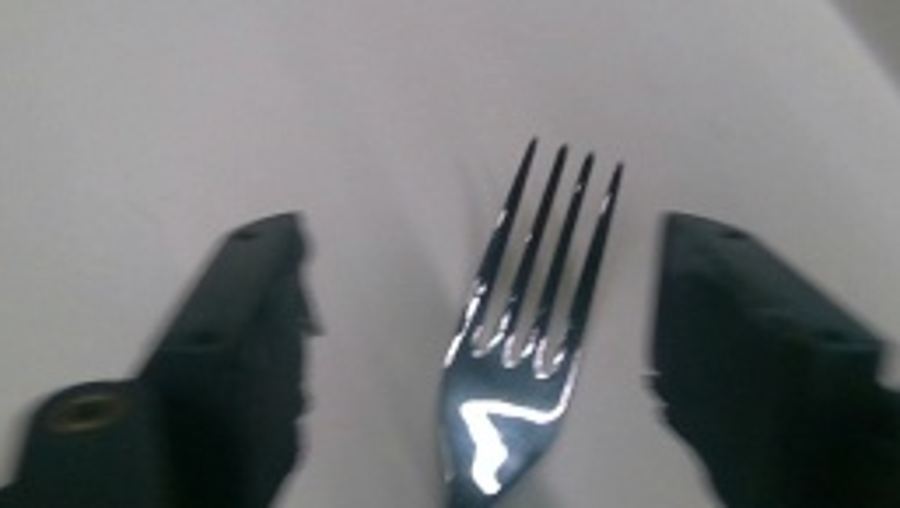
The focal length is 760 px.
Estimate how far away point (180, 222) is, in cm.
16.1
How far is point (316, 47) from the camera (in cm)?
17.5
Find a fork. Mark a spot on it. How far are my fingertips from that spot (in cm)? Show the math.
Where the fingertips would meet: pixel (472, 268), depth ~ 11.2 cm
Fork: pixel (509, 376), depth ~ 15.0 cm
Ahead = object depth - fingertip depth = 15.0 - 11.2 = 3.8 cm
Right of the fingertips ~ 1.0 cm
Down from the fingertips ~ 2.4 cm
Distance = sqrt(ahead**2 + right**2 + down**2) = sqrt(3.8**2 + 1.0**2 + 2.4**2) = 4.6 cm
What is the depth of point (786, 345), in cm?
7.2
